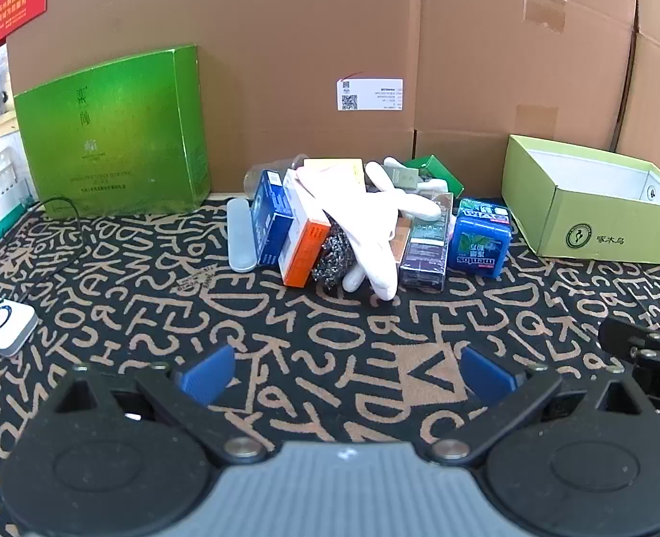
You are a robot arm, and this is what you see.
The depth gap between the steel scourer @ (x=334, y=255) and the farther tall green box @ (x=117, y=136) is seven centimetres.
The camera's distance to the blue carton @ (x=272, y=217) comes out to thirty-one centimetres.
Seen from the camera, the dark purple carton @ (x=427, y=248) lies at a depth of thirty-two centimetres.
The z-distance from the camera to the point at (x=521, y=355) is twenty-four centimetres.
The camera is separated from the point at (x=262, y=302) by thirty centimetres.
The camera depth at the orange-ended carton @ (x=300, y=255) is thirty centimetres.
